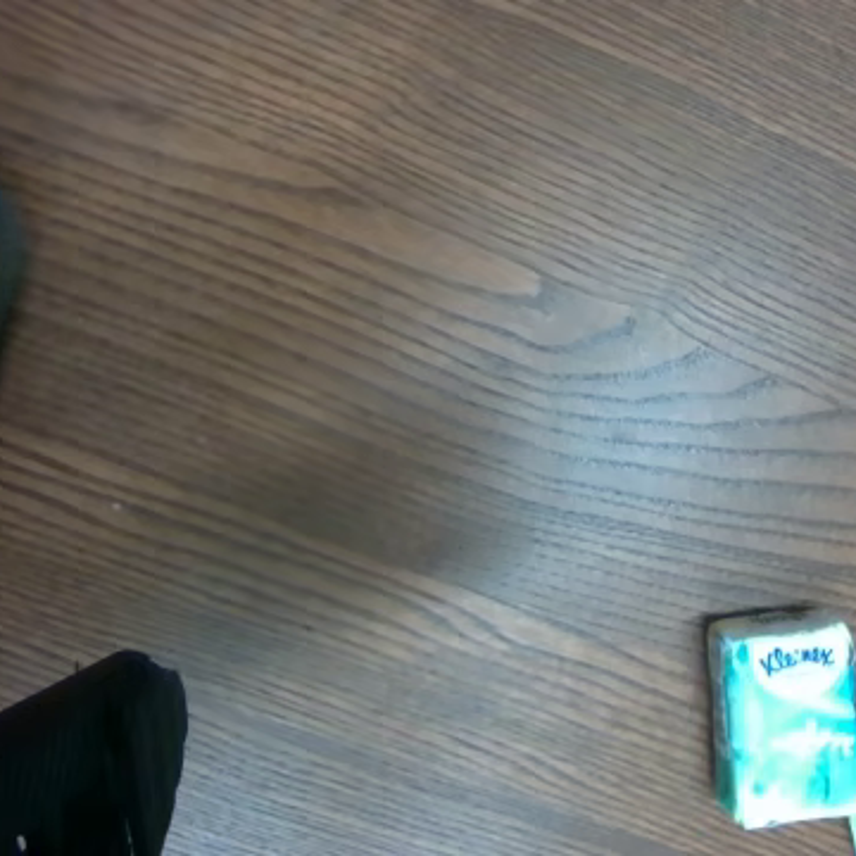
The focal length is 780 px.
Q1. Question for the scene: gripper goes 290 millimetres ahead in its facing direction — is the mint-green packet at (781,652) still beyond it? Return JSON.
A1. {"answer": false}

Q2. Compared with the jaws, is the mint-green packet on the left or the right? Return JSON.
A2. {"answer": "right"}

